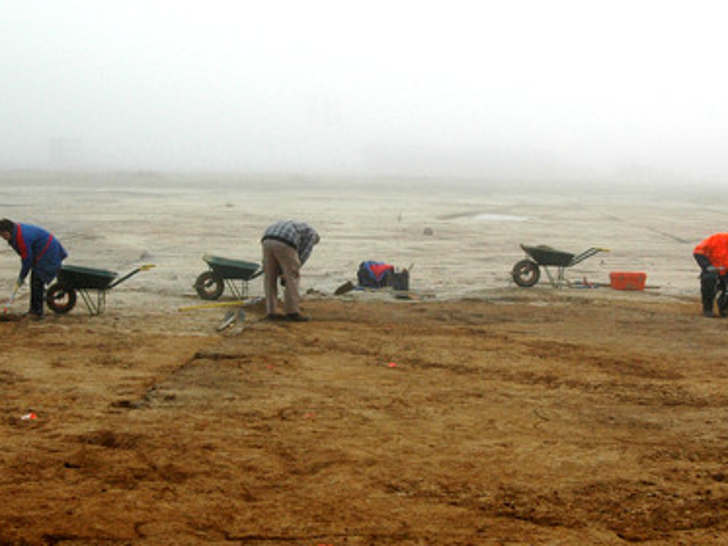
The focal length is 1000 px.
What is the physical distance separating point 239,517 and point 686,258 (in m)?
17.6

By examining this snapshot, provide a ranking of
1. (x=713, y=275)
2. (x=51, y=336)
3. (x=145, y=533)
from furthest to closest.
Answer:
1. (x=713, y=275)
2. (x=51, y=336)
3. (x=145, y=533)

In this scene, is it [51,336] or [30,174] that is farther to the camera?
[30,174]

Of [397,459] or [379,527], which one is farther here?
[397,459]

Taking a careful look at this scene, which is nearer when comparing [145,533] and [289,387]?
[145,533]

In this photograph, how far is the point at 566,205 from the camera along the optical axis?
146 ft

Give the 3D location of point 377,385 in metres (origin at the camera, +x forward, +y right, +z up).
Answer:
(8.32, 0.11, -0.94)

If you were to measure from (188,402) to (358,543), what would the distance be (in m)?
3.01

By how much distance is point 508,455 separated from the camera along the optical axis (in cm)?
636

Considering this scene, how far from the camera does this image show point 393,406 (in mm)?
7587

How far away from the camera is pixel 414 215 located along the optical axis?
3377 cm

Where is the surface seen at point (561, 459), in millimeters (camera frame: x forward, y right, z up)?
(6301, 1253, -1186)

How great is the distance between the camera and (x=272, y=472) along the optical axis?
588 centimetres

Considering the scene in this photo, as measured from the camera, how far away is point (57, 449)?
20.4ft

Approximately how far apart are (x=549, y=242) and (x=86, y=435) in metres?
18.4

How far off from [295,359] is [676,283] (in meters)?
9.12

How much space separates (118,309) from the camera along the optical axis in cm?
1213

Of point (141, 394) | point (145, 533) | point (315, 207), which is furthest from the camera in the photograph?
point (315, 207)

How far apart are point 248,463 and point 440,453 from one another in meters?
1.23

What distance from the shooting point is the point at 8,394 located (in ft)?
25.1

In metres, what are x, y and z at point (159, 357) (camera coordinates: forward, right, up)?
(9.17, -1.89, -0.79)

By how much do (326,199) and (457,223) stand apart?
621 inches

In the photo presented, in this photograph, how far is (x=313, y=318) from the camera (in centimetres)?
1163
